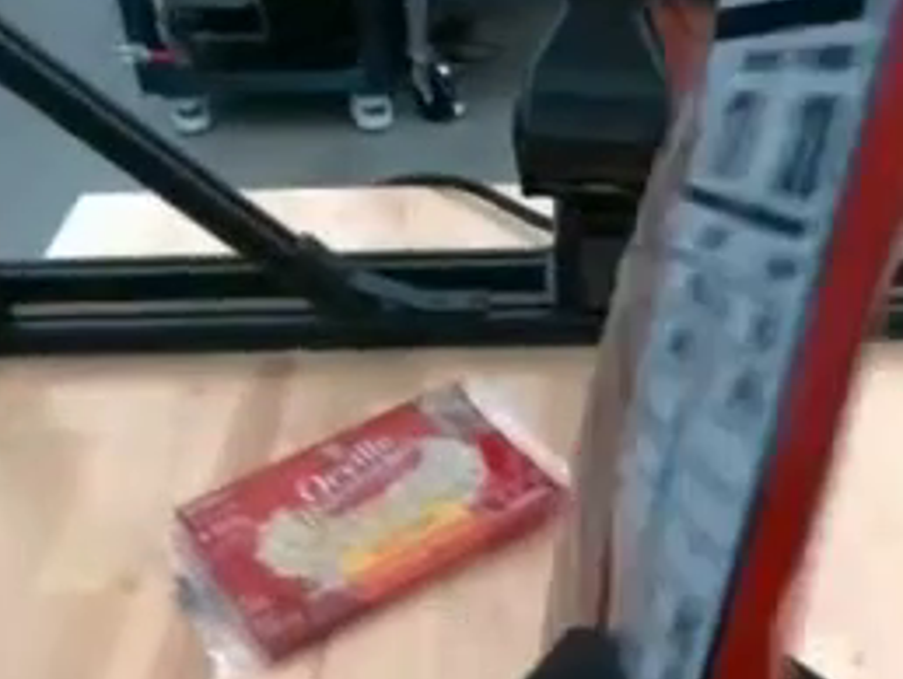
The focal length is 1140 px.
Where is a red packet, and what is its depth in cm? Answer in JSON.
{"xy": [309, 540], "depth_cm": 51.5}
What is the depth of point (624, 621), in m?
0.097
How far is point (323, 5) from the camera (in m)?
2.810
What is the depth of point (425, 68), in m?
2.810
